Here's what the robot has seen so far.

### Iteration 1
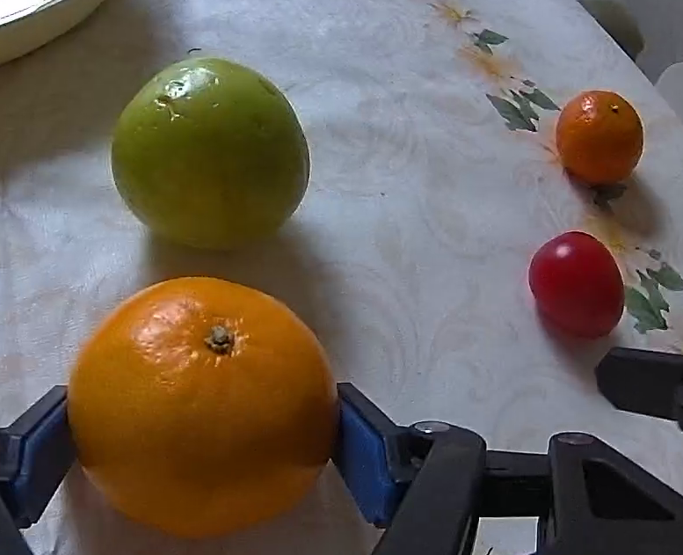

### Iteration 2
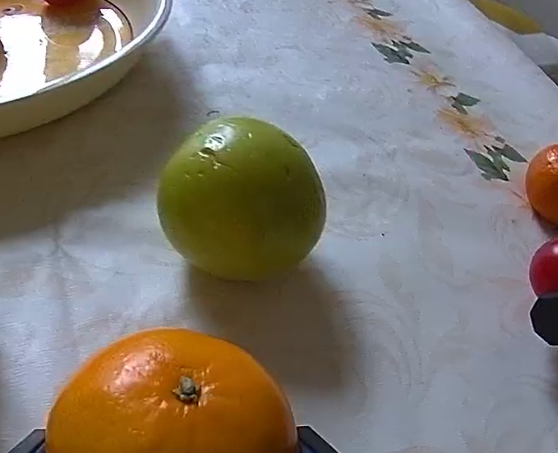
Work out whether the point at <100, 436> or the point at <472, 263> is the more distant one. The point at <472, 263>.
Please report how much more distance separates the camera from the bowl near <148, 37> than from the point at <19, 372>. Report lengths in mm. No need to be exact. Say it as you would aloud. Eighty-one millimetres.
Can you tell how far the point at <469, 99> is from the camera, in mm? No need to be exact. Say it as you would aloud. Three hundred twenty-four millimetres.
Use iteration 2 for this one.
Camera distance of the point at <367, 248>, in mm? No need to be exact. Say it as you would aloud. Two hundred thirty-one millimetres.
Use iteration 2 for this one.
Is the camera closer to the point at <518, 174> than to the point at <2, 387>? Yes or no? No.
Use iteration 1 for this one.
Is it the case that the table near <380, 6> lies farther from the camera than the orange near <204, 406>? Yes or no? Yes.
